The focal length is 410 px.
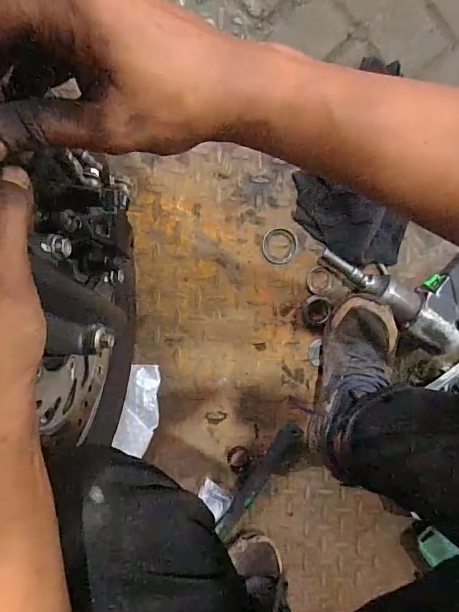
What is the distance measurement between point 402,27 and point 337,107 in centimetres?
54.8

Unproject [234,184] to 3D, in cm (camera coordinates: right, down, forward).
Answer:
(0.8, -17.8, 59.6)

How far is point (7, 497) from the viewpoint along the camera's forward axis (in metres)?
0.198

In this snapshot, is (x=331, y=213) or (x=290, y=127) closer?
(x=290, y=127)

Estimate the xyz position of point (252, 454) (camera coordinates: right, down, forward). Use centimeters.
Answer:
(3.6, 23.5, 64.4)

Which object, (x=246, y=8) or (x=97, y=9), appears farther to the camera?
(x=246, y=8)

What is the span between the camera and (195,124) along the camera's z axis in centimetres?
19.7

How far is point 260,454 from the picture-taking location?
0.646 m

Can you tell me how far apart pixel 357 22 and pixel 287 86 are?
0.525 meters

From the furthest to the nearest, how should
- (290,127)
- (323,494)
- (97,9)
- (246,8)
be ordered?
(323,494) > (246,8) > (290,127) > (97,9)

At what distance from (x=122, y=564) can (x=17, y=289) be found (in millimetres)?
207

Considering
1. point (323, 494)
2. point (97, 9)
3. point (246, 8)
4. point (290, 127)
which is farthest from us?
point (323, 494)

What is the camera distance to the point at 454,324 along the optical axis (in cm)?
59.6

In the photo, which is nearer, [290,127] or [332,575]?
[290,127]

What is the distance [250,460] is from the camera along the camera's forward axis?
643 millimetres

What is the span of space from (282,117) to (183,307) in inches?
17.23

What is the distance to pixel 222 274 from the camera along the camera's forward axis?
2.016ft

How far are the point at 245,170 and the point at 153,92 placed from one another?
432mm

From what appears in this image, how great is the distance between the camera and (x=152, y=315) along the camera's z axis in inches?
23.99

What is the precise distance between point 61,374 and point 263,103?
11.35 inches

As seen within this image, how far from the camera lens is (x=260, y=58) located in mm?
191

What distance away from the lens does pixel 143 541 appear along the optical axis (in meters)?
0.294

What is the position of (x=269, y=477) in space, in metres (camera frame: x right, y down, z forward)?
(0.063, 0.272, 0.647)
